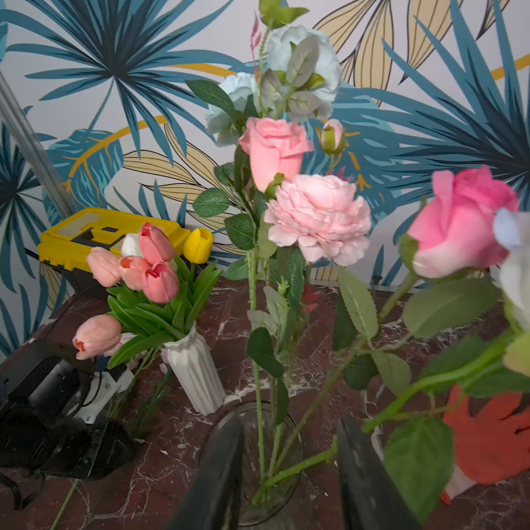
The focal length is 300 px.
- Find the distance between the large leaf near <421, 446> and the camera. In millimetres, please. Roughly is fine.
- 145 mm.
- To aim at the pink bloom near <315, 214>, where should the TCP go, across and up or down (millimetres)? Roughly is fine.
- 15 mm to the right; 28 mm up.
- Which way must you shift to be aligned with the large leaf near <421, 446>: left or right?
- Right.
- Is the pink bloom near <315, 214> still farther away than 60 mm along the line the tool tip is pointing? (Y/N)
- Y.
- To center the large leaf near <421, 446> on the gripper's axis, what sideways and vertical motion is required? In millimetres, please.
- 64 mm to the right; 52 mm down.
